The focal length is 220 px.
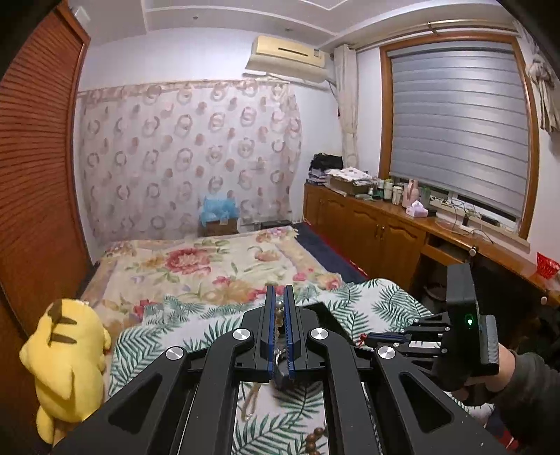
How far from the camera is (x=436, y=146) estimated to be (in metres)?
1.325

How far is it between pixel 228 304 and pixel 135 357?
556 mm

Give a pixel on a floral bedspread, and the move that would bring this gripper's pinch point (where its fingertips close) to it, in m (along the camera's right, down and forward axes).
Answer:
(210,266), offset (-0.370, 0.116, 0.976)

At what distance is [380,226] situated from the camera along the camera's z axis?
1509mm

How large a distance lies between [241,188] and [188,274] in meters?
1.298

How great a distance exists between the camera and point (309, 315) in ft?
0.304

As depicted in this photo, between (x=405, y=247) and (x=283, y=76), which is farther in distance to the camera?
(x=283, y=76)

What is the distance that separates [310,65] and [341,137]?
934 mm

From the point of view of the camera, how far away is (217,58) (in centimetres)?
148.8

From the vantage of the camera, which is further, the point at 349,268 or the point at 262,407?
the point at 349,268

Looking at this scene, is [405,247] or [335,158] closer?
[405,247]

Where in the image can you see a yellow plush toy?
(67, 357)

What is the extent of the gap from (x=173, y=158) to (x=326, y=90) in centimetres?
186.0

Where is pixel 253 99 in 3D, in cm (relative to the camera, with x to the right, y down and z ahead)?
(-26.2, -137.0, 180.5)

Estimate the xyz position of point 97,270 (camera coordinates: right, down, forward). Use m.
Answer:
(-1.018, 0.181, 0.872)

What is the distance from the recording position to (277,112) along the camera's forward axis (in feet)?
6.378

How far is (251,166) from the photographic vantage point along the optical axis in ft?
6.805

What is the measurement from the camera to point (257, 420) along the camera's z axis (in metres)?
0.217

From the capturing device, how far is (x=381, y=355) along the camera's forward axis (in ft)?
0.197

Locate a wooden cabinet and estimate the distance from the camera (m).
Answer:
(368, 231), 1.628 m

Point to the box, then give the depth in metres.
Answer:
[326,319], 0.372 metres
